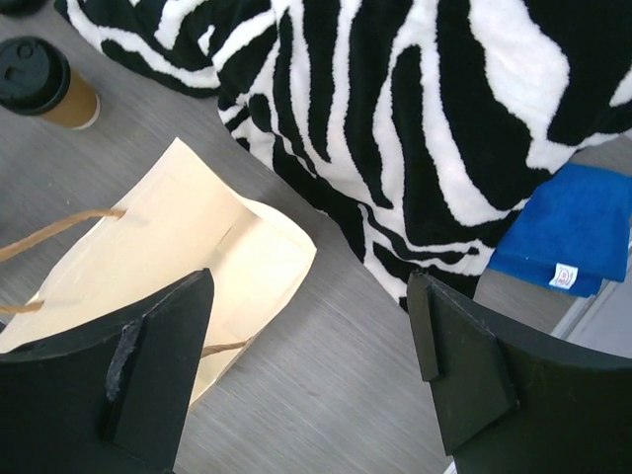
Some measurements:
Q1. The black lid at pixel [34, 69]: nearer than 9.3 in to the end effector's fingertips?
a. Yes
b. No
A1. b. No

